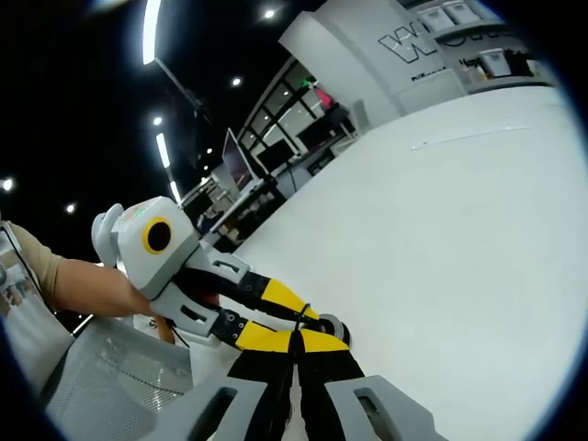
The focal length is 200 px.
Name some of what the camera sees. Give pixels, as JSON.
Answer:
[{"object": "thin black rubber ring", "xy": [298, 322]}]

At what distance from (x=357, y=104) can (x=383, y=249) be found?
189.3cm

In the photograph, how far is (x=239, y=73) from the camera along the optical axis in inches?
82.02

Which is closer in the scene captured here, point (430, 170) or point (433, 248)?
point (433, 248)

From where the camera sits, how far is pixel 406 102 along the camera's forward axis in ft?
2.570

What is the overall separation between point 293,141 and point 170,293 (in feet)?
12.876

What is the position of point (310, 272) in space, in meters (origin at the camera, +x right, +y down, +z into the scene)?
(0.018, 0.048, 0.238)

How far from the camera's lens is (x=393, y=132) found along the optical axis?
56.8cm

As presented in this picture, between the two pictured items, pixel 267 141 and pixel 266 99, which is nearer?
pixel 266 99

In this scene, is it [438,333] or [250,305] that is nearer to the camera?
[438,333]

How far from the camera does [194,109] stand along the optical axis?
1.383 ft

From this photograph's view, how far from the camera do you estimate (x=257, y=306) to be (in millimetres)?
151

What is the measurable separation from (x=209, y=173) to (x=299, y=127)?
247.1 centimetres

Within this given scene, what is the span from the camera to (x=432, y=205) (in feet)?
0.591

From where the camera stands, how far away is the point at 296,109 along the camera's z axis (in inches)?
117.66

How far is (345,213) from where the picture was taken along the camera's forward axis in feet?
1.014

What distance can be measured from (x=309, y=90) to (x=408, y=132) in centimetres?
290.7

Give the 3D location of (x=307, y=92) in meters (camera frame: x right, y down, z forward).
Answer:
(0.185, -2.330, 2.593)
